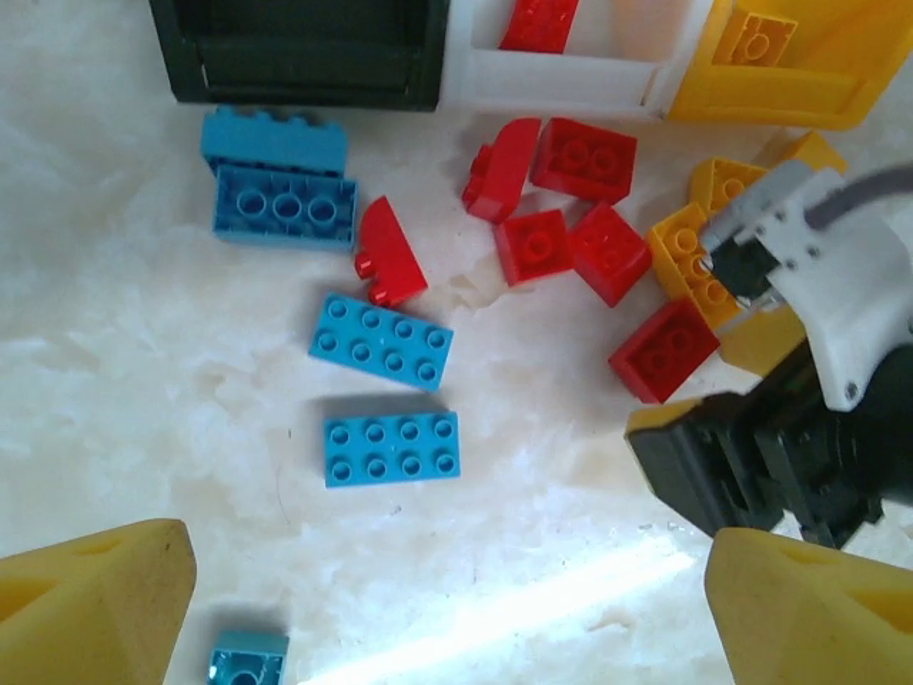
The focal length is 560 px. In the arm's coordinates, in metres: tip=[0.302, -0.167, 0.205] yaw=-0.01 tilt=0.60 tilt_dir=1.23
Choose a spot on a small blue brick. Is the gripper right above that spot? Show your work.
Small blue brick: at (368, 450)
Where the gripper would land: (370, 461)
Gap right in the picture ≈ -0.001 m
Gap up in the picture ≈ 0.004 m
Picture right, in the arm's axes = (cos(yaw), sin(yaw)) = (cos(-0.01), sin(-0.01)) = (1.000, -0.010)
Picture up, in the arm's axes = (-sin(yaw), cos(yaw)) = (0.010, 1.000)
Move = gap right × picture right + gap up × picture up = -0.001 × (1.000, -0.010) + 0.004 × (0.010, 1.000) = (-0.001, 0.004) m
Goal = tip + move = (0.302, -0.167) + (-0.001, 0.004) = (0.301, -0.163) m
Distance to move = √((-0.001)² + 0.004²) = 0.004 m
Lined up (within 0.02 m)? 0.004 < 0.02, so yes
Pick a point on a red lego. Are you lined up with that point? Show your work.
Red lego: at (674, 343)
Where the gripper would land: (370, 461)
Gap right in the picture ≈ 0.157 m
Gap up in the picture ≈ 0.060 m
Picture right, in the arm's axes = (cos(yaw), sin(yaw)) = (cos(-0.01), sin(-0.01)) = (1.000, -0.010)
Picture up, in the arm's axes = (-sin(yaw), cos(yaw)) = (0.010, 1.000)
Move = gap right × picture right + gap up × picture up = 0.157 × (1.000, -0.010) + 0.060 × (0.010, 1.000) = (0.158, 0.058) m
Goal = tip + move = (0.302, -0.167) + (0.158, 0.058) = (0.460, -0.109) m
Distance to move = √(0.158² + 0.058²) = 0.168 m
Lined up (within 0.02 m)? 0.168 ≥ 0.02, so no
